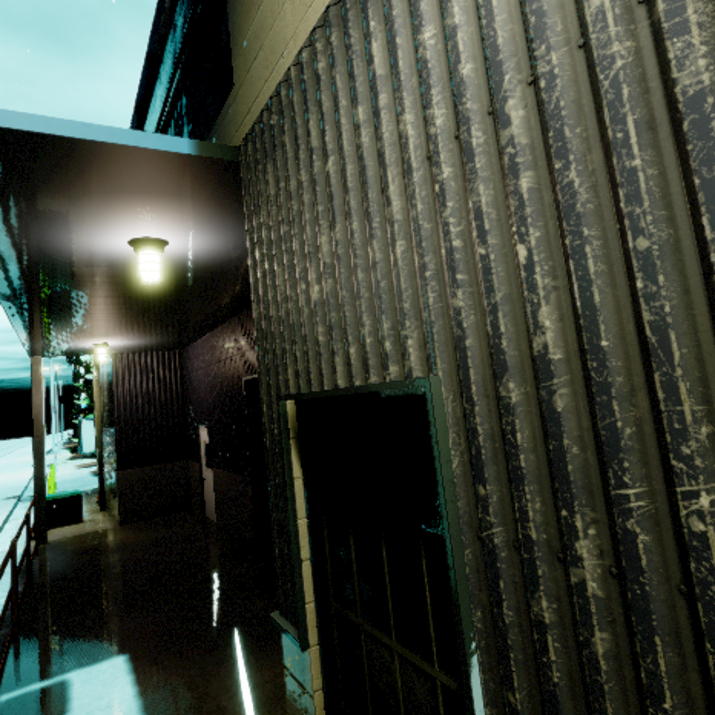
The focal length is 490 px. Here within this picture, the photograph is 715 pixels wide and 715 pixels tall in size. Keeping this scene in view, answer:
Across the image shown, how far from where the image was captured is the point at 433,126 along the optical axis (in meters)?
1.81

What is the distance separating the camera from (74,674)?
6220 mm

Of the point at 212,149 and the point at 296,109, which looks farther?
the point at 212,149

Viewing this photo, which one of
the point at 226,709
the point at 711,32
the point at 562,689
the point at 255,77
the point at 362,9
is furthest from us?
the point at 226,709

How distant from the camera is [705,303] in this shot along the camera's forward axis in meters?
1.09

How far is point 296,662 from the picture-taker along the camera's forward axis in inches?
130

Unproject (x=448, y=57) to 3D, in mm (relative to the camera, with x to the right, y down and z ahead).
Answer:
(330, -1093, 1715)

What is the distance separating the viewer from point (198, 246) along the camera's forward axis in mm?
5664

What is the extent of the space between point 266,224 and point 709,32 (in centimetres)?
270

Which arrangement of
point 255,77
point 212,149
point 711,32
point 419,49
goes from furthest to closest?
1. point 212,149
2. point 255,77
3. point 419,49
4. point 711,32

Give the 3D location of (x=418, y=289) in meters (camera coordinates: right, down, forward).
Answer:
(0.24, -0.28, 1.96)

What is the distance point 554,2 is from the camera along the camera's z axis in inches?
52.7

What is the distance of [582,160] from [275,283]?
7.42 feet

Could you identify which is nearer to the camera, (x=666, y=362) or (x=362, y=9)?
(x=666, y=362)

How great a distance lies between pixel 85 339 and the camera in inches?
449

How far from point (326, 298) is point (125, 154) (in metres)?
2.06

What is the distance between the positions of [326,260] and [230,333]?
343 inches

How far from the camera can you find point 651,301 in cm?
119

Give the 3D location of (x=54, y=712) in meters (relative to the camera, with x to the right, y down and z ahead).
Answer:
(-3.23, 3.75, 5.46)

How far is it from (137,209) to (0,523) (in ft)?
59.7

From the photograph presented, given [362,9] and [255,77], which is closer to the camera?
[362,9]

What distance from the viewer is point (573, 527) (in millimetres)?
1439

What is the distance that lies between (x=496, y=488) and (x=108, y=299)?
7.68 m
